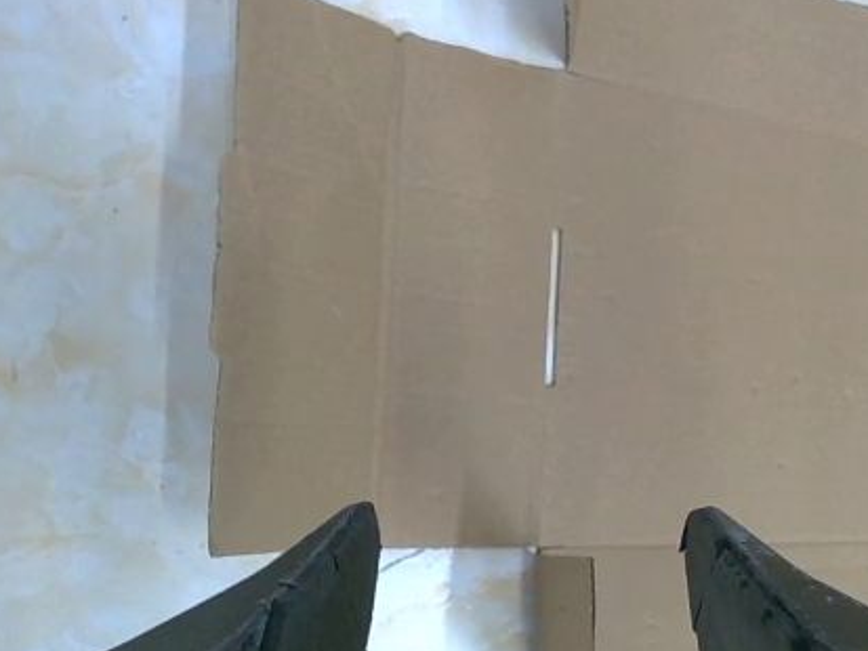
- In which lateral direction, left or right, does the box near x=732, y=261 sit relative to the gripper?
- Going by the photo, right.
- Quick check: fingertips to the box, along the approach axis, how far?
- About 0.191 metres.
